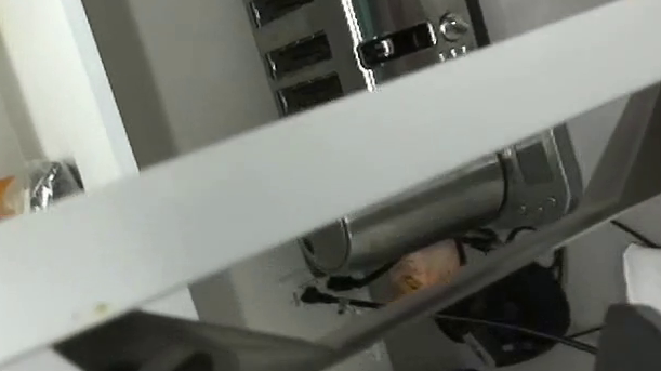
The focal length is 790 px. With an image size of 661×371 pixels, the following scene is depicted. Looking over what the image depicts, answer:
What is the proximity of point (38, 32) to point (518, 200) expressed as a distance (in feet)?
1.870

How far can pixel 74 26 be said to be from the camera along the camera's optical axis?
2.189ft

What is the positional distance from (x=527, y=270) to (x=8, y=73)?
0.654 m

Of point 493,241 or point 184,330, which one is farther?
point 493,241

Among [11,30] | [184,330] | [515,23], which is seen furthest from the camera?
[515,23]

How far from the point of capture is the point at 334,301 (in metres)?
1.062

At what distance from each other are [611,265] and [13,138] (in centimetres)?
70.1

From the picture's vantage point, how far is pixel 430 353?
1.142 meters

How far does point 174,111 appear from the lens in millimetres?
1025

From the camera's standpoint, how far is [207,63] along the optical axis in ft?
3.451

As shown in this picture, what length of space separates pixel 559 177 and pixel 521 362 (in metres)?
0.292

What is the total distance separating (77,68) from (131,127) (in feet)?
1.043

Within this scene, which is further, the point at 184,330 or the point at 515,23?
the point at 515,23

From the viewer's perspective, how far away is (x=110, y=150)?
0.683 meters

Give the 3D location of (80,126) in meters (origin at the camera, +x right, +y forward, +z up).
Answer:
(-0.233, 0.722, 0.056)

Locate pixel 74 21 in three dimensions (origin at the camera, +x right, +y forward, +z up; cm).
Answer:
(-21.9, 66.7, 14.1)

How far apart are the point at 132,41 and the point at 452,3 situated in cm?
39.2

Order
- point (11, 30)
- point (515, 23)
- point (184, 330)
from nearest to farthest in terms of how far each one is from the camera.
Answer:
point (184, 330)
point (11, 30)
point (515, 23)

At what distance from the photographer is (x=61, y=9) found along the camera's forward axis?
2.188 ft

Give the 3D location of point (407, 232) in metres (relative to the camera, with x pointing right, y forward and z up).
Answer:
(0.082, 0.892, -0.052)

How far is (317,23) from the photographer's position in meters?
0.923

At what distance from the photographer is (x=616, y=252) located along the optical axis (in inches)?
36.98
